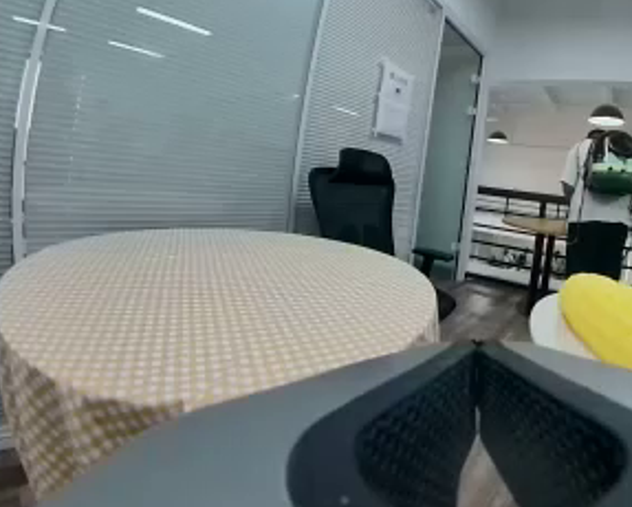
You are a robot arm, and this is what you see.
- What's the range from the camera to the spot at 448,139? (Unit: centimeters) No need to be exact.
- That's 269 cm.
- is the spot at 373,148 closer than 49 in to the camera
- no
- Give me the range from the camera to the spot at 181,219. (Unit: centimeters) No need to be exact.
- Its depth is about 136 cm.
